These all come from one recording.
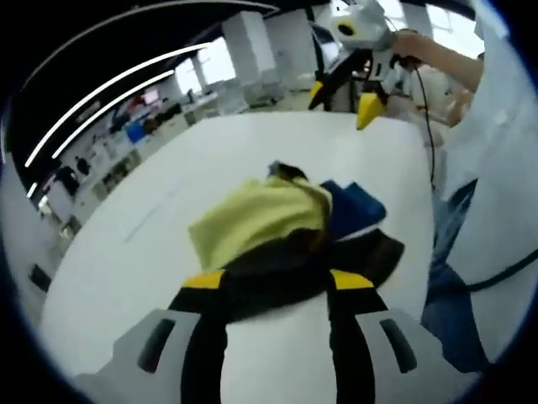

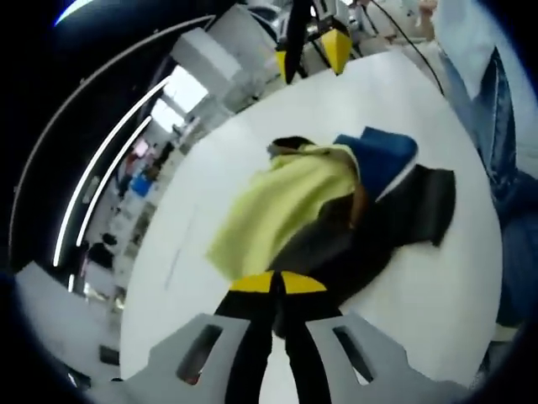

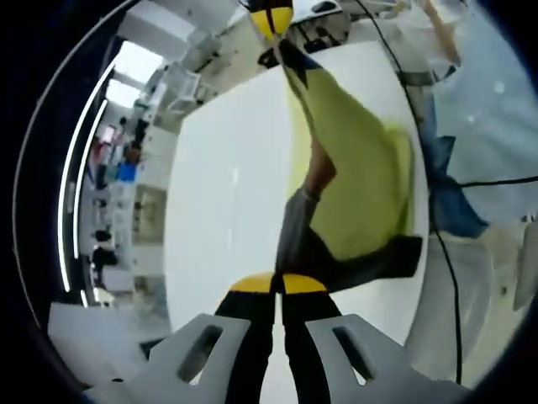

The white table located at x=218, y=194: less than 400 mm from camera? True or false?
false

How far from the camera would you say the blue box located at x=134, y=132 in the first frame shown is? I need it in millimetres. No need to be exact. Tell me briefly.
Close to 1627 mm.

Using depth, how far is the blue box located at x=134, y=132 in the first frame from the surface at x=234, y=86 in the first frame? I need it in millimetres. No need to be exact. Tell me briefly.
They're about 1459 mm apart.

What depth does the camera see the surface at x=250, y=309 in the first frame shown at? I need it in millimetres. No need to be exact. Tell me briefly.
Depth: 183 mm.

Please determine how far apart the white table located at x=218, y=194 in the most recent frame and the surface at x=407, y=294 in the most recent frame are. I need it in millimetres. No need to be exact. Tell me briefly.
About 675 mm.

